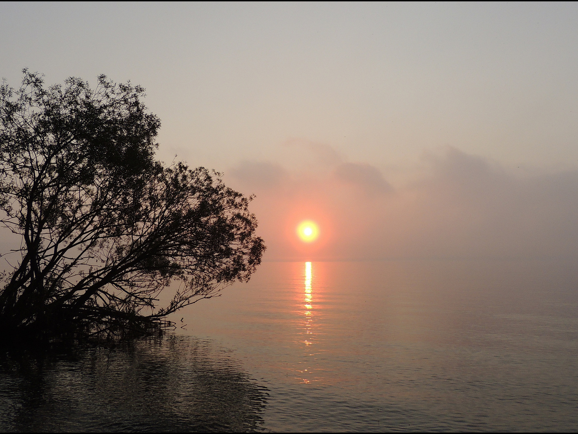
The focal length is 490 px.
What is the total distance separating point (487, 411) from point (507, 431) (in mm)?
2683

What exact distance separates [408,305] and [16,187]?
2302 inches

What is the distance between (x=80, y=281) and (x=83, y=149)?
9.01 metres

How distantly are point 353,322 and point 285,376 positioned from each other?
1082 inches

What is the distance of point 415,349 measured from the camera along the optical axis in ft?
124

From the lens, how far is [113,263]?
34.0 m

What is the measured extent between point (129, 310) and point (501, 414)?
24.3 meters

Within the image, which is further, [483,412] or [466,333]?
[466,333]

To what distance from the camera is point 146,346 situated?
1355 inches

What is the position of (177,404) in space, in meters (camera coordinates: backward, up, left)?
(-20.75, -7.85, 4.70)

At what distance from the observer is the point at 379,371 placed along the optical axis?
29.5m

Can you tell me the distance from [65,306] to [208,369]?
1157 centimetres

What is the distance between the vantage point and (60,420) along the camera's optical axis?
18.1 metres

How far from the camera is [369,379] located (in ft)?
89.9

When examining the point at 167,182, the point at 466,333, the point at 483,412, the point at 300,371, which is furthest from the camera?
the point at 466,333

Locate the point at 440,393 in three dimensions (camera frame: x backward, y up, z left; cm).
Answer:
(-2470, -883, -759)

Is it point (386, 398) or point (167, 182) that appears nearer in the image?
point (386, 398)

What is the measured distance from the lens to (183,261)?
1414 inches

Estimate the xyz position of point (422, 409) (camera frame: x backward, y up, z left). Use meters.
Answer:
(-21.91, -8.56, -5.95)

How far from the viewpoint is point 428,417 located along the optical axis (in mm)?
20804

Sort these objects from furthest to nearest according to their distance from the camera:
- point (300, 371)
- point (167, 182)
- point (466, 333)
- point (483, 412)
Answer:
1. point (466, 333)
2. point (167, 182)
3. point (300, 371)
4. point (483, 412)

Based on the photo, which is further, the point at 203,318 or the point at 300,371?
the point at 203,318

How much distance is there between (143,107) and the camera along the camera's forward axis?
32132mm
